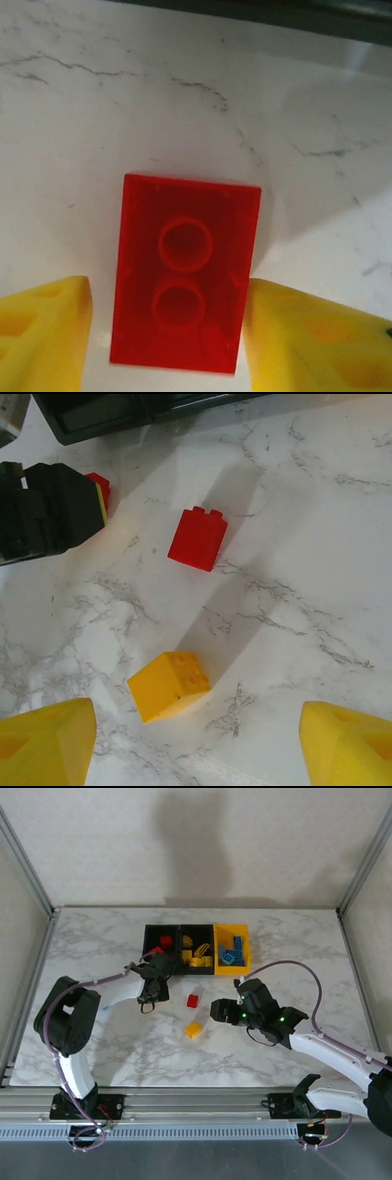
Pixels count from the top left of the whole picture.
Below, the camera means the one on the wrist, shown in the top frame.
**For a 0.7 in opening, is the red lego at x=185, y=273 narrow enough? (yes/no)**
No

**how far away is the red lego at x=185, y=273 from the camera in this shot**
It's 3.2 in away.

